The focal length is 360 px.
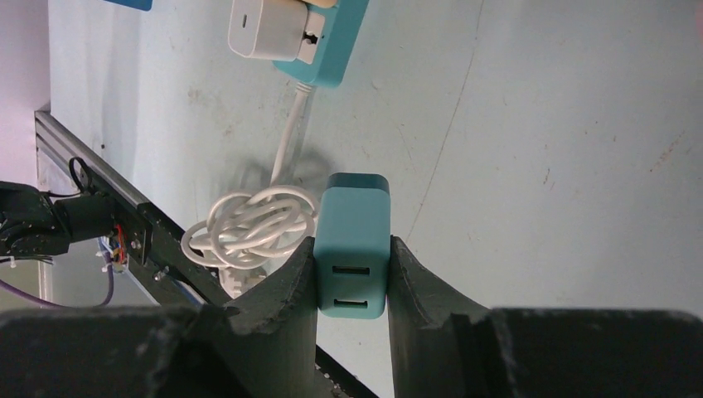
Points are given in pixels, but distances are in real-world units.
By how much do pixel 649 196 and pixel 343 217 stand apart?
0.172m

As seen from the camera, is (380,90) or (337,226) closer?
(337,226)

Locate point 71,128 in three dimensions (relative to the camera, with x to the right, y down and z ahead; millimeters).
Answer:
(-466, -116, 581)

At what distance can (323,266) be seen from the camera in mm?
120

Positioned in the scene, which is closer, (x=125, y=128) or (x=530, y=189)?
(x=530, y=189)

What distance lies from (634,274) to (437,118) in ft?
0.481

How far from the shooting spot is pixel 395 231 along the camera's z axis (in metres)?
0.276

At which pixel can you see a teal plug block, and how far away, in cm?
(352, 240), 11.8 cm

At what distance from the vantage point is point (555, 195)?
21.2cm

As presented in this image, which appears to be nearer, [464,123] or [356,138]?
[464,123]

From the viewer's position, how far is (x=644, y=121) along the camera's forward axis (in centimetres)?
18.3

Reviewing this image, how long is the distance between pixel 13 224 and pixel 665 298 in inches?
23.41

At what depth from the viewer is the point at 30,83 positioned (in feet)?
2.052

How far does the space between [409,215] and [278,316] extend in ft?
0.670

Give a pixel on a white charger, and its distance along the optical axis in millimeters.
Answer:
[269, 29], 222 millimeters

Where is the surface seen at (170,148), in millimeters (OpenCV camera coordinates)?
(-223, -61, 430)

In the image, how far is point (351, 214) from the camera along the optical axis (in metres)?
0.127

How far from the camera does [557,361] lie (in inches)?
1.22

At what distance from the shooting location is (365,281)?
12.1cm
